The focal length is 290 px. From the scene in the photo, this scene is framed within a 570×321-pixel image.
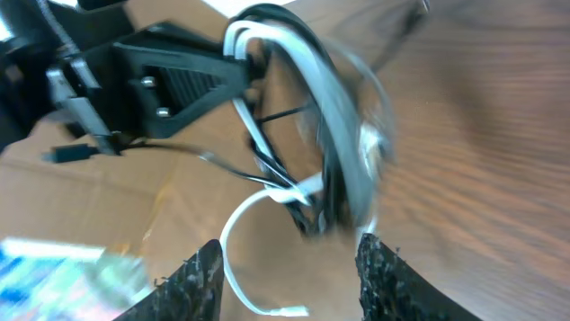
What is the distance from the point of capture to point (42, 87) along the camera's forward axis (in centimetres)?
21.9

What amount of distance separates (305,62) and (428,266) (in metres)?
0.234

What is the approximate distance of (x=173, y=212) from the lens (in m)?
0.803

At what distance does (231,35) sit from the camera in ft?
0.558

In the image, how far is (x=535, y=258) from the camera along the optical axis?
224 millimetres

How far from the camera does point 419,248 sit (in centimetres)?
29.0

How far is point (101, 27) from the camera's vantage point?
7.03 inches

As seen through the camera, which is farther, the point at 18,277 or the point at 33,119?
the point at 18,277

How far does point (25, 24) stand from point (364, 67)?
37.4 cm

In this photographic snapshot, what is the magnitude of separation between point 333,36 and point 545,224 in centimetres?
40.4

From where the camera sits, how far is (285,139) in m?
0.516

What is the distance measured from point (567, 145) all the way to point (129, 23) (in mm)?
340

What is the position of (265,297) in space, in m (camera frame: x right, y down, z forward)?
(-0.029, 0.203, 0.432)

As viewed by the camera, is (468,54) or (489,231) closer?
(489,231)

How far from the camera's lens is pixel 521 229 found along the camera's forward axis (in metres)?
0.236

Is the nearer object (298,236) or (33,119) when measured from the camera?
(33,119)

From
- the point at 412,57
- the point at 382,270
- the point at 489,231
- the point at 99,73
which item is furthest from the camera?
the point at 412,57

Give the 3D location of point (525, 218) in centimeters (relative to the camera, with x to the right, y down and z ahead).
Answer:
(19.5, 4.7, 23.6)

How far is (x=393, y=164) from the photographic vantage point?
34.2cm

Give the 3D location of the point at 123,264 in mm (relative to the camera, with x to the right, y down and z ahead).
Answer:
(-513, 332, 920)

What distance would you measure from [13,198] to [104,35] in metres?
0.807

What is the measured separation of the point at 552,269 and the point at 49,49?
40.3 centimetres

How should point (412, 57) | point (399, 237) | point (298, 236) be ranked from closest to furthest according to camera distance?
1. point (399, 237)
2. point (412, 57)
3. point (298, 236)
